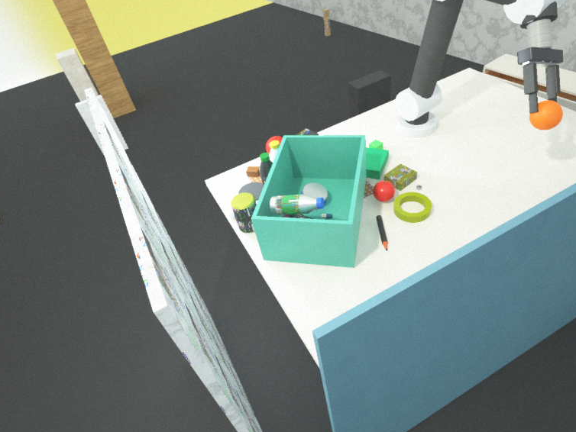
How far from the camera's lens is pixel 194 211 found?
2.533m

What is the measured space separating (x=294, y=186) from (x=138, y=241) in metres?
0.775

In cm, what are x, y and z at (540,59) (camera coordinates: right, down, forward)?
(65.2, -40.4, 103.4)

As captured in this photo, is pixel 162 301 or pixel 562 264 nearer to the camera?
pixel 162 301

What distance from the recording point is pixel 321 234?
3.328 ft

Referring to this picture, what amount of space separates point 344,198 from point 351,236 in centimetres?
30.3

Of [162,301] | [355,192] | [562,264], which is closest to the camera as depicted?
[162,301]

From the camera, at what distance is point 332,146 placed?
126.2cm

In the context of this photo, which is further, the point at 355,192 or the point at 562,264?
the point at 562,264

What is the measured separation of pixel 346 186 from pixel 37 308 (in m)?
1.859

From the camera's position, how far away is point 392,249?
3.637 ft

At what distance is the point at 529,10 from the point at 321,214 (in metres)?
0.767

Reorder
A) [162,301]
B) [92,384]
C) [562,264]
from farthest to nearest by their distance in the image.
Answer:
1. [92,384]
2. [562,264]
3. [162,301]

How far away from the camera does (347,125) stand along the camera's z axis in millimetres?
1584

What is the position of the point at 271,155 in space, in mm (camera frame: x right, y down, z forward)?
(-53, -199, 1301)

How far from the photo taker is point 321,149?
1.280 m

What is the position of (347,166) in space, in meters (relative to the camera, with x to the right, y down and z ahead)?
(0.197, -0.162, 1.306)

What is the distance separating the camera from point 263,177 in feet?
4.167

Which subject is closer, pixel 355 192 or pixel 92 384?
pixel 355 192

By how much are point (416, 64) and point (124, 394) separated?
1759 mm

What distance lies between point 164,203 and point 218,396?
2056mm

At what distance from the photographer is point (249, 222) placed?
3.942 feet

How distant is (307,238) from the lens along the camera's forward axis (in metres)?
1.037
